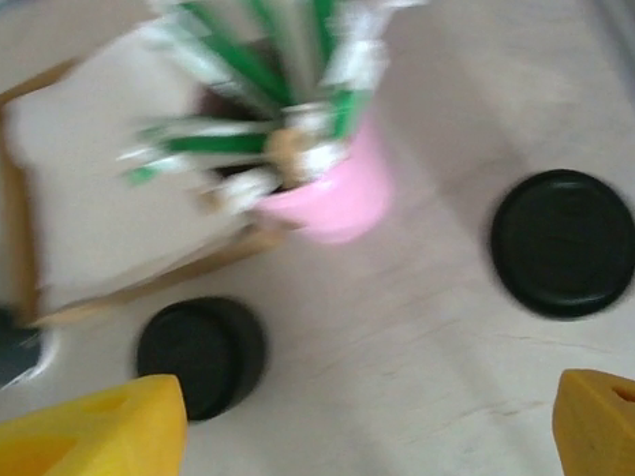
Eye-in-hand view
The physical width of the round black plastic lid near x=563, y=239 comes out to 3.2 inches.
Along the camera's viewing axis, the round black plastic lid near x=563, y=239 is 11.8 inches out.
